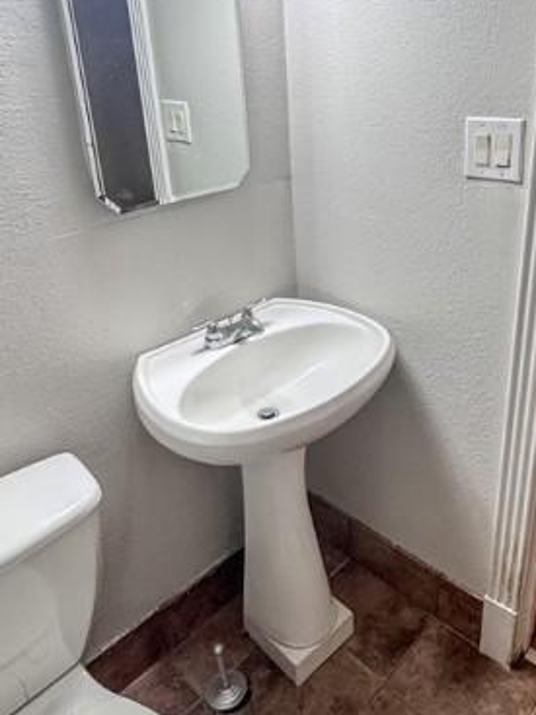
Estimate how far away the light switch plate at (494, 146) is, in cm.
110.9
